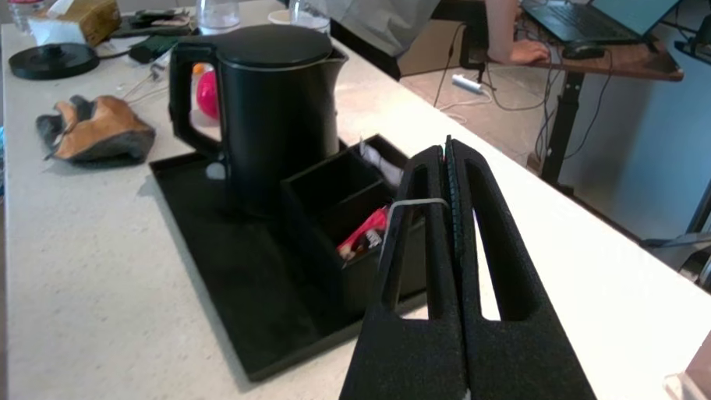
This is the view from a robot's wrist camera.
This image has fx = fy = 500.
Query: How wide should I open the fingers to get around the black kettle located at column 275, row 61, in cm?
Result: 19.5
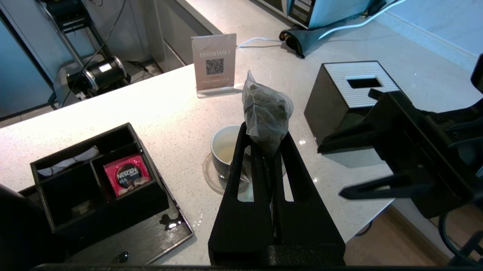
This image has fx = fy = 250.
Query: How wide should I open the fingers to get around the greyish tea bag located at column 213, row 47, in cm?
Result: 9.7
